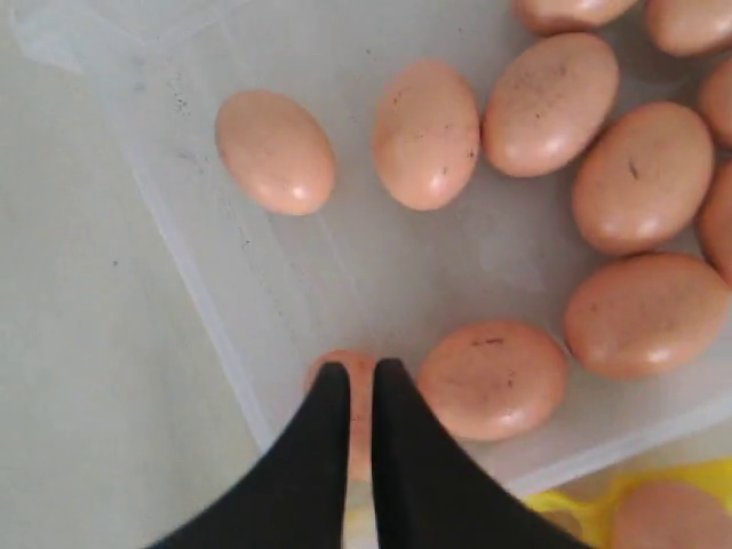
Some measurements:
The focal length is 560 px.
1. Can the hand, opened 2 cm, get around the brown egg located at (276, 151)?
no
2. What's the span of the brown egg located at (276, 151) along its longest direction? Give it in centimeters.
roughly 5.7 cm
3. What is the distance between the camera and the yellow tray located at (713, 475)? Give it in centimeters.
roughly 22.2 cm
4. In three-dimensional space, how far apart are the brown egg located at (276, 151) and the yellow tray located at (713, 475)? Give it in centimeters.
roughly 21.3 cm
